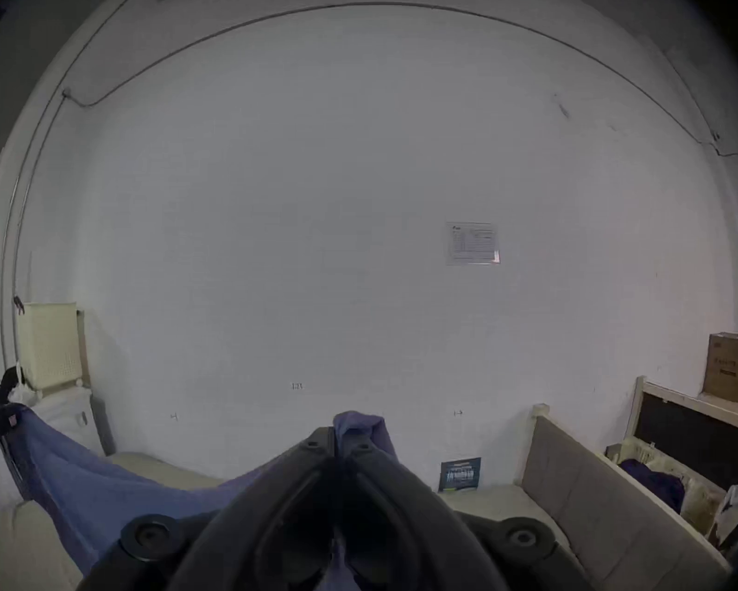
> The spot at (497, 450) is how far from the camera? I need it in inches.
35.1 in
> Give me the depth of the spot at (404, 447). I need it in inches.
35.4 in
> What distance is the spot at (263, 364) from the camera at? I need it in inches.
36.3 in
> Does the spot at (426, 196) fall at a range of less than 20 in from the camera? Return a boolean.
False
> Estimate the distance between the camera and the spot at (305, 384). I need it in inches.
36.0 in
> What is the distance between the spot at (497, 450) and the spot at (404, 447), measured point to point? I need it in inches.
16.1 in
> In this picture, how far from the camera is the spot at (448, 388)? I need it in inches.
36.0 in
